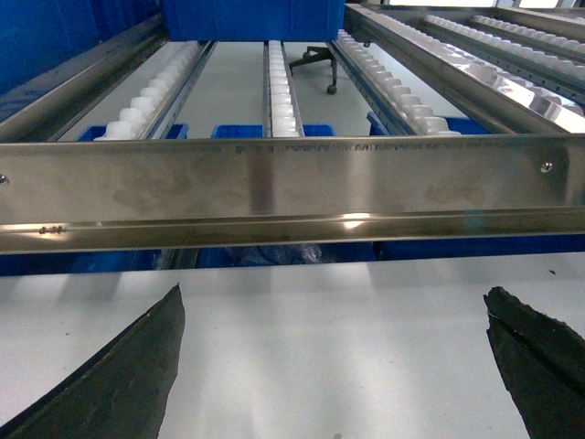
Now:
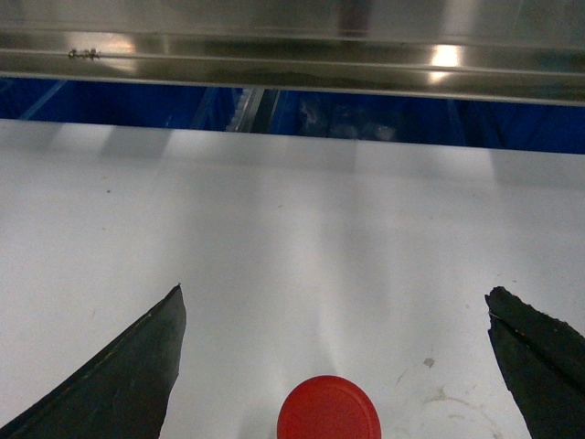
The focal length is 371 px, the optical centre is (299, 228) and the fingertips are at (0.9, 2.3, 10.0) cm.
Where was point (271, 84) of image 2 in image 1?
[199, 244]
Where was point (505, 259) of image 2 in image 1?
[384, 346]
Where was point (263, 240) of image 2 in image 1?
[204, 358]
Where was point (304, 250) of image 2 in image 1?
[236, 361]
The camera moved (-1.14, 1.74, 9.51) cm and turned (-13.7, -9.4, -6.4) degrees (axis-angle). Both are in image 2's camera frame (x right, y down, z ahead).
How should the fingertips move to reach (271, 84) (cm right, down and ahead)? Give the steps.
In image 1: (199, 244)
Lens distortion: small
Without the rotation = (199, 244) rotated by (13.7, 9.4, 6.4) degrees = (265, 147)
Disparity in y = 147 - 84 = 63 px
Pixels from centre = 147 - 228 = -81 px
Depth = (focal length × move down - pixels from centre × move ahead) / disparity = (371 × 1.74 - (-81) × 9.51) / 63 = (645.54 - (-770.31)) / 63 = 1415.85 / 63 = 22.5 cm
Right of the camera = (x - centre x) × depth / focal length = (271 - 299) × 22.5 / 371 = -1.7 cm
Down from the camera = (y - centre y) × depth / focal length = (84 - 228) × 22.5 / 371 = -8.7 cm
From the fingertips = (right, down, depth) - fingertips = (-1.7, -8.7, 22.5) - (0.9, 2.3, 10.0) = (-2.6, -11.0, 12.5) cm
If I closed now, would that point be between the fingertips? no
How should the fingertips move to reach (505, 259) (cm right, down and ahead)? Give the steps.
In image 1: (384, 346)
Lens distortion: small
Without the rotation = (384, 346) rotated by (13.7, 9.4, 6.4) degrees = (436, 269)
Disparity in x = 436 - 505 = -69 px
Pixels from centre = 436 - 299 = 137 px
Depth = (focal length × move right - pixels from centre × move ahead) / disparity = (371 × (-1.14) - 137 × 9.51) / (-69) = (-422.94 - 1302.87) / (-69) = -1725.81 / (-69) = 25.0 cm
Right of the camera = (x - centre x) × depth / focal length = (505 - 299) × 25.0 / 371 = 13.9 cm
Down from the camera = (y - centre y) × depth / focal length = (259 - 228) × 25.0 / 371 = 2.1 cm
From the fingertips = (right, down, depth) - fingertips = (13.9, 2.1, 25.0) - (0.9, 2.3, 10.0) = (13.0, -0.2, 15.0) cm
If I closed now, would that point be between the fingertips? no
